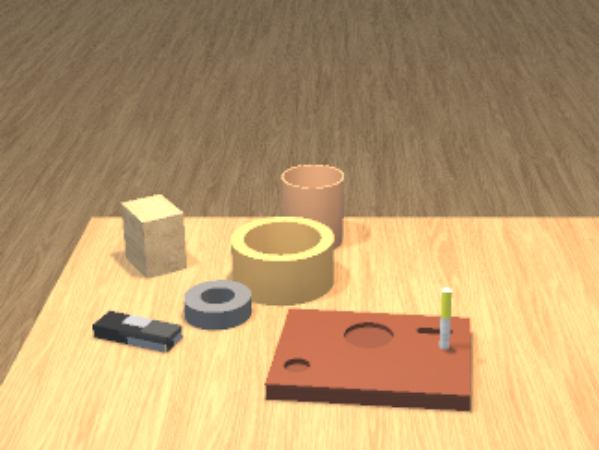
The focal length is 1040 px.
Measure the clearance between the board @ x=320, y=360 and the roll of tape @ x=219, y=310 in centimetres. 3.8
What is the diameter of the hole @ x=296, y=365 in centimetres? 2.2
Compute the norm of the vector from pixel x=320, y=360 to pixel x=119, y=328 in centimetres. 18.8
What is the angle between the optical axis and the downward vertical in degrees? 65
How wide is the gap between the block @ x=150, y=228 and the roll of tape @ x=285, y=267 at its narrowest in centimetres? 5.3
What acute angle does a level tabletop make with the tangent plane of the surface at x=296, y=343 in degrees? 0
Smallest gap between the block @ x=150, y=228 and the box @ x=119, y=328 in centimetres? 8.9
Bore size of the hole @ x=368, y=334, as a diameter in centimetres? 4.4
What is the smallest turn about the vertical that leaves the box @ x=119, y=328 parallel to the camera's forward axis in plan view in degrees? 66
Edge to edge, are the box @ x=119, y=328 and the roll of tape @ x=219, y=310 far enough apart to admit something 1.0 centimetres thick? yes
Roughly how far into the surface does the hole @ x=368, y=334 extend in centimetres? 0.5
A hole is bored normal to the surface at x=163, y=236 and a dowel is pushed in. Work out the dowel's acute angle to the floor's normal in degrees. 90
